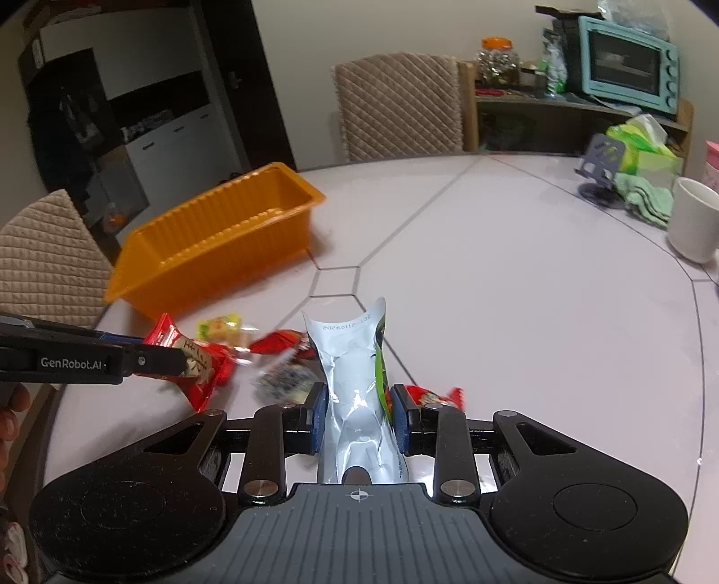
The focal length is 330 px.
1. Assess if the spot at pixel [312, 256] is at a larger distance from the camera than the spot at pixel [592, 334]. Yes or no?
Yes.
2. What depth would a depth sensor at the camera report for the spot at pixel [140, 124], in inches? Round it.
73
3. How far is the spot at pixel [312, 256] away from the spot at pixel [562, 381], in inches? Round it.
12
